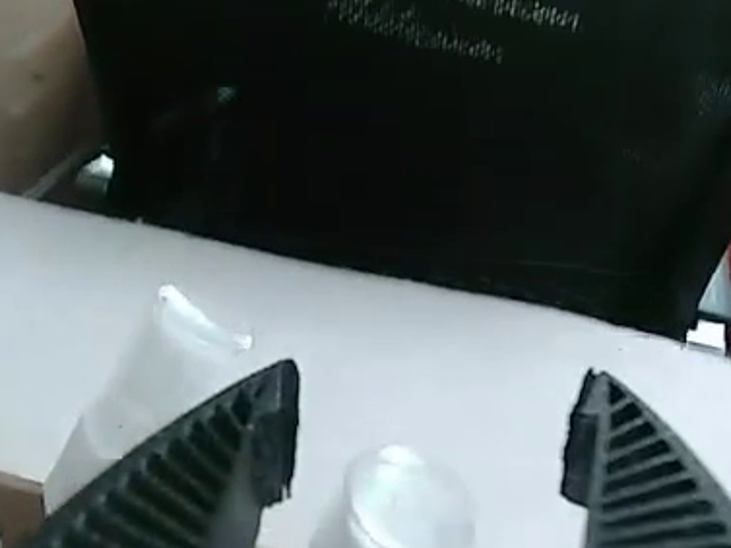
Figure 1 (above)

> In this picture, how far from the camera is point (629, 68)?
47.5 centimeters
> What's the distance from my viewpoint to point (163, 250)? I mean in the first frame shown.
44.6 centimeters
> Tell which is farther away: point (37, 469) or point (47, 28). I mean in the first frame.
point (47, 28)
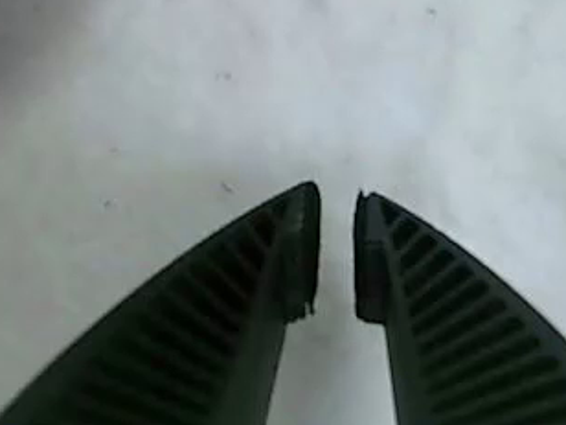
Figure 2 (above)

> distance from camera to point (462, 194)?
15.8 centimeters
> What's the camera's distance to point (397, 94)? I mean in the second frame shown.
15.9 centimeters
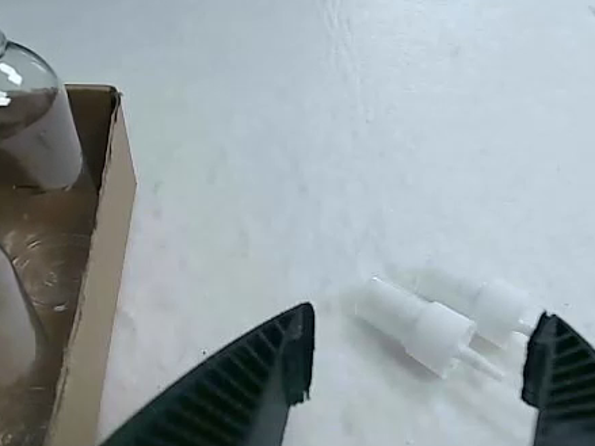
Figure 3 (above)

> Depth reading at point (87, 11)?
36.7 centimeters
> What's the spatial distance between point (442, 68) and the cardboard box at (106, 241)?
21.7 centimeters
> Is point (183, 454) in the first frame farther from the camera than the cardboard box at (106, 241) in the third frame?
no
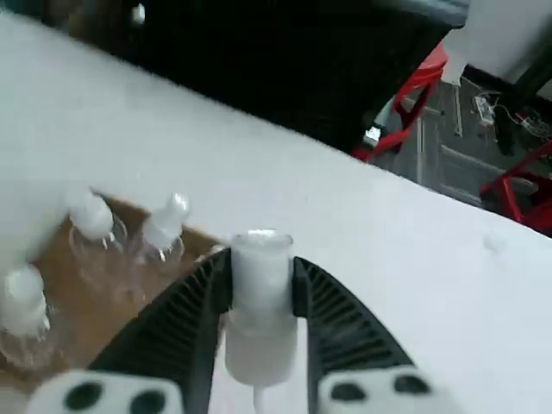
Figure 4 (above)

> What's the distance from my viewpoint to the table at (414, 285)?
45.2 centimeters
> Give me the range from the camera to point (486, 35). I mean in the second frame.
15.7 centimeters
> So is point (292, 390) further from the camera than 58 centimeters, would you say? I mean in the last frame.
no
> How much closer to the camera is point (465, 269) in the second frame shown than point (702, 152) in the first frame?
39.3 centimeters
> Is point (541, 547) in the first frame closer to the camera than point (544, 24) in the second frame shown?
no
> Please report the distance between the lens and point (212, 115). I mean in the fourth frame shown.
52.5 centimeters
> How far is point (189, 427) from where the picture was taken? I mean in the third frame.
9.5 centimeters
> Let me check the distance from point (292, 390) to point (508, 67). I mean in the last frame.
229.2 centimeters
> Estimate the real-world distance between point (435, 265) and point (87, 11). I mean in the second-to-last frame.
25.5 centimeters
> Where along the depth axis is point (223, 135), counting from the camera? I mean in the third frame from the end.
16.3 centimeters
